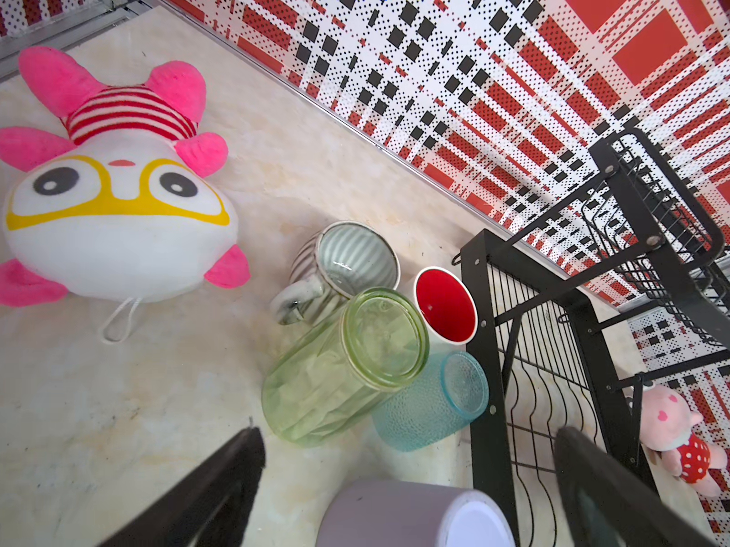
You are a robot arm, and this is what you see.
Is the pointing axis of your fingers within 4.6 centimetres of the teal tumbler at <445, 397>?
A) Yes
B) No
B) No
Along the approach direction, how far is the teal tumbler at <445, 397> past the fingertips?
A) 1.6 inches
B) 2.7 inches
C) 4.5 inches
C) 4.5 inches
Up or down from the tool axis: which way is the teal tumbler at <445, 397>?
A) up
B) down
B) down
